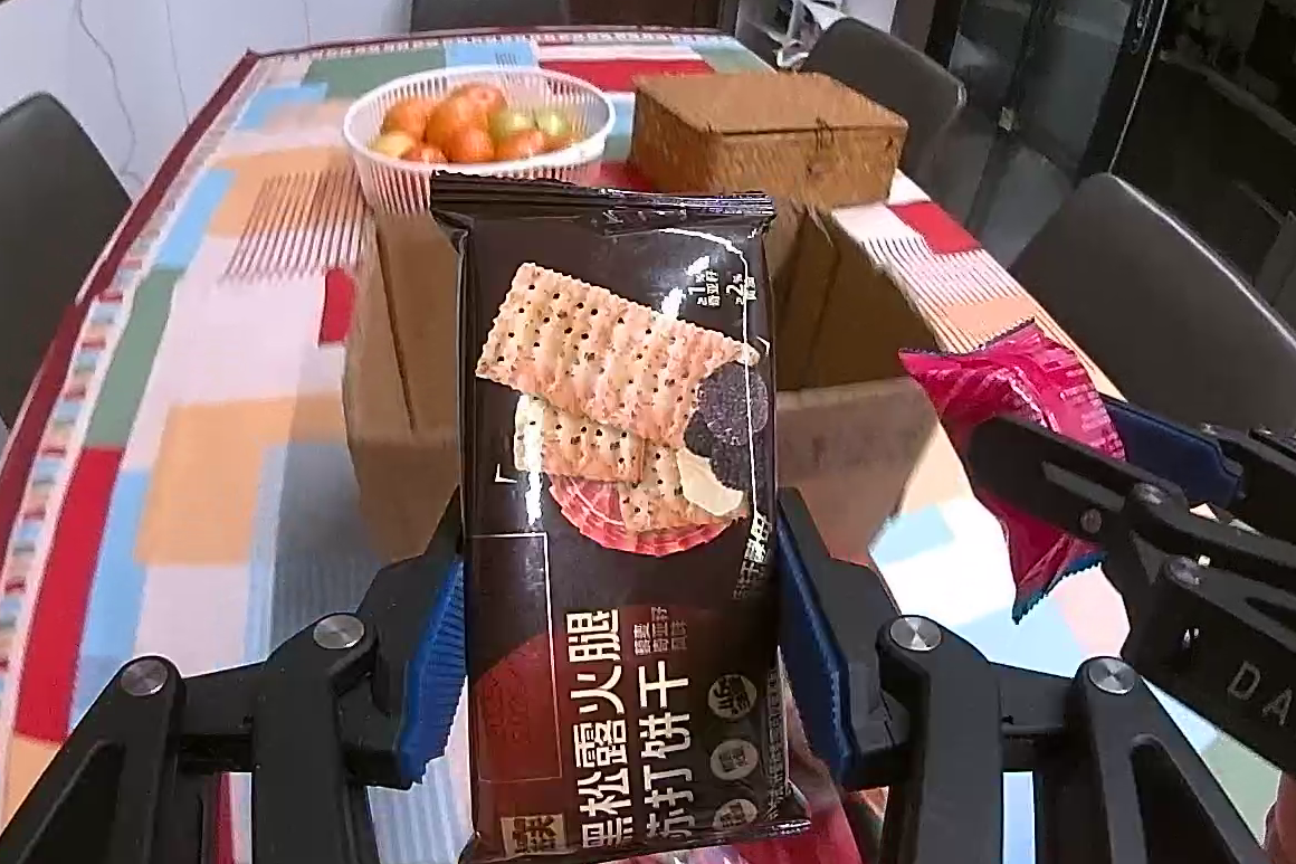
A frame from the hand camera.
Left/right direction to push the cardboard box at (854, 425) to the dark cracker packet: left.
the dark cracker packet is the destination; in depth from the camera, the wicker box at (803, 136) goes closer
Looking at the image, the wicker box at (803, 136) is positioned relative to the cardboard box at (854, 425) in this vertical direction: up.
